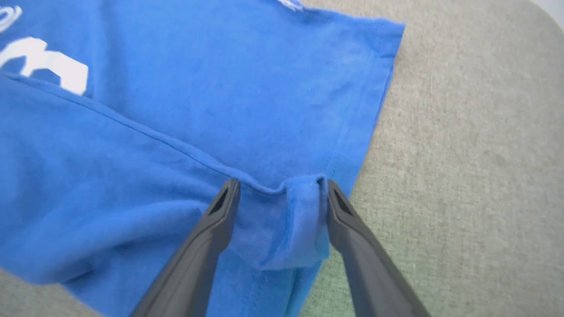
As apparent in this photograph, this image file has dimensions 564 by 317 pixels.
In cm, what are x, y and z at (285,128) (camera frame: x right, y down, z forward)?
(0.3, -1.7, 12.8)

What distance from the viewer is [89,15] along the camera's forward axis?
151 millimetres

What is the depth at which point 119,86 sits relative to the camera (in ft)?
0.430

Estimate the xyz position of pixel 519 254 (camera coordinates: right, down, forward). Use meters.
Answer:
(0.138, 0.056, 0.117)

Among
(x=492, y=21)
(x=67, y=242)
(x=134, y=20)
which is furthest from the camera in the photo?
(x=492, y=21)

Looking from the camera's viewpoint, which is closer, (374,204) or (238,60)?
(374,204)

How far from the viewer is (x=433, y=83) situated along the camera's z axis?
153 mm

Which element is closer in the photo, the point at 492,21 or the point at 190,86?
the point at 190,86

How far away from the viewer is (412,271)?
0.362 feet

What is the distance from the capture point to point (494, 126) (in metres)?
0.145

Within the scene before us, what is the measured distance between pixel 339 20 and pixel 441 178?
5.04 inches

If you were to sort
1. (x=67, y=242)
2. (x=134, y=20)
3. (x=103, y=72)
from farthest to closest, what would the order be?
(x=134, y=20)
(x=103, y=72)
(x=67, y=242)

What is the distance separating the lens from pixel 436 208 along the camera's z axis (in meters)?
0.121

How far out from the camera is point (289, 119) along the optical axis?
13.0 cm

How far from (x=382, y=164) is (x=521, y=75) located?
0.165 metres

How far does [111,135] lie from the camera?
112mm

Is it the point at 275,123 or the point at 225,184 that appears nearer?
the point at 225,184

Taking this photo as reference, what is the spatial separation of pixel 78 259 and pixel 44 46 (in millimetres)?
154

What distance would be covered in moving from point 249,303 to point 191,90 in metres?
0.121

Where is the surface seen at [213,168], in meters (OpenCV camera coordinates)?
(-0.034, 0.006, 0.111)

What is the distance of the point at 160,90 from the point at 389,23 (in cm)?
15.9

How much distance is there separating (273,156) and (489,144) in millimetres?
144

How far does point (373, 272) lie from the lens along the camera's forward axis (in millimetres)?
61
